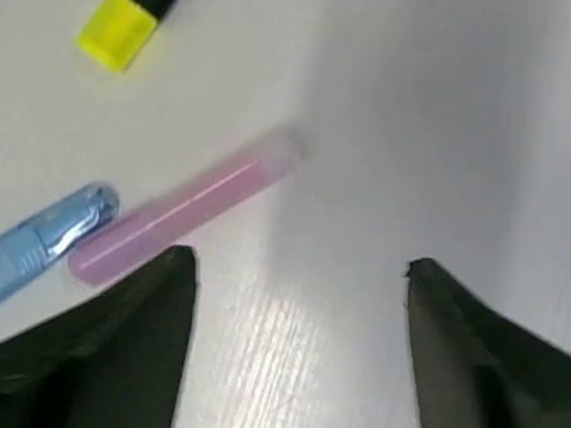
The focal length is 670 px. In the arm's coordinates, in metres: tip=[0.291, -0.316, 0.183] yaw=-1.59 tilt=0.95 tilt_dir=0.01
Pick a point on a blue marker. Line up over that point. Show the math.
Blue marker: pixel (12, 259)
Spot straight below the gripper: (329, 250)
Error right in the image ≈ -0.147 m
Error up in the image ≈ -0.004 m
Image right, in the arm's axes = (cos(yaw), sin(yaw)) = (cos(-1.59), sin(-1.59)) = (-0.019, -1.000)
Image up, in the arm's axes = (-sin(yaw), cos(yaw)) = (1.000, -0.019)
Move = error right * image right + error up * image up = -0.147 * (-0.019, -1.000) + (-0.004) * (1.000, -0.019) = (-0.001, 0.147) m
Goal = tip + move = (0.291, -0.316) + (-0.001, 0.147) = (0.290, -0.169) m
Distance to move = sqrt((-0.001)^2 + 0.147^2) = 0.147 m
Lined up before moving (within 0.02 m)? 0.147 >= 0.02, so no
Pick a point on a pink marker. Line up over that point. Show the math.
Pink marker: pixel (130, 242)
Spot straight below the gripper: (329, 250)
Error right in the image ≈ -0.090 m
Error up in the image ≈ 0.004 m
Image right, in the arm's axes = (cos(yaw), sin(yaw)) = (cos(-1.59), sin(-1.59)) = (-0.019, -1.000)
Image up, in the arm's axes = (-sin(yaw), cos(yaw)) = (1.000, -0.019)
Move = error right * image right + error up * image up = -0.090 * (-0.019, -1.000) + 0.004 * (1.000, -0.019) = (0.006, 0.090) m
Goal = tip + move = (0.291, -0.316) + (0.006, 0.090) = (0.297, -0.226) m
Distance to move = sqrt(0.006^2 + 0.090^2) = 0.090 m
Lined up before moving (within 0.02 m)? 0.090 >= 0.02, so no
